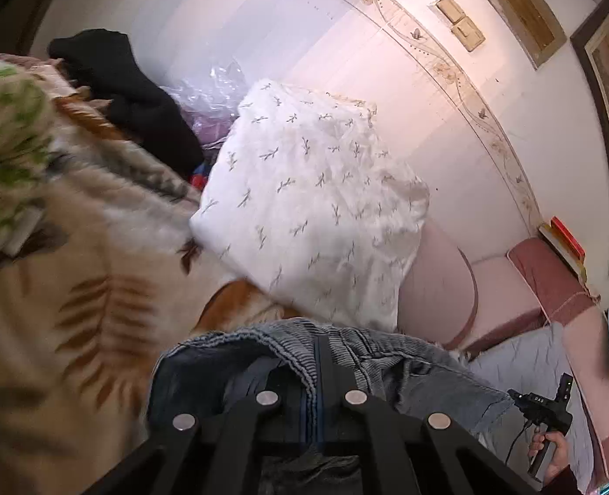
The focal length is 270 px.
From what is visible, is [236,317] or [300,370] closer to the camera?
[300,370]

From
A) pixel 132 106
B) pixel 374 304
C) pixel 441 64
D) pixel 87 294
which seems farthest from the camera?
pixel 441 64

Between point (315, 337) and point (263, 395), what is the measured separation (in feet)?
0.12

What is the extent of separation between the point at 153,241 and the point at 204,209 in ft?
0.24

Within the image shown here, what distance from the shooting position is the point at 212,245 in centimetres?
32.5

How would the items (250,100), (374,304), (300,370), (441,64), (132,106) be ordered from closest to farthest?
(300,370), (132,106), (250,100), (374,304), (441,64)

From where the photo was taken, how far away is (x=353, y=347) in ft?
0.39

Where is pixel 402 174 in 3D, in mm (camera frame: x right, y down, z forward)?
(170, -130, 440)

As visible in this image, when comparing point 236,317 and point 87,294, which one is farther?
point 236,317

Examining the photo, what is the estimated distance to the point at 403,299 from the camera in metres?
0.55

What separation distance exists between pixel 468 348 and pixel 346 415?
888 mm

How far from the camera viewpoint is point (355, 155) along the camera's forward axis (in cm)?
40.0

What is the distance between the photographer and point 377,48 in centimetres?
50.0

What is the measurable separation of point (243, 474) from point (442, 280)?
0.65 meters

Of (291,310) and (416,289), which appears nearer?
(291,310)

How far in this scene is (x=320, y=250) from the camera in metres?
0.35

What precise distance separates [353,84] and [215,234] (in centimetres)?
50.2

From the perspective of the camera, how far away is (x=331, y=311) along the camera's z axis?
1.310ft

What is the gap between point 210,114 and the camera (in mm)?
384

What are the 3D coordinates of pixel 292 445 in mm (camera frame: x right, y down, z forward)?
(-4, 55, 61)

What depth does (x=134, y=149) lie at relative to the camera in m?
0.28

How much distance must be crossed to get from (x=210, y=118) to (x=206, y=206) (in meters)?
0.17

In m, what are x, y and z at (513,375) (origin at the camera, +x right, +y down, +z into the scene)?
(0.617, 0.357, 0.543)
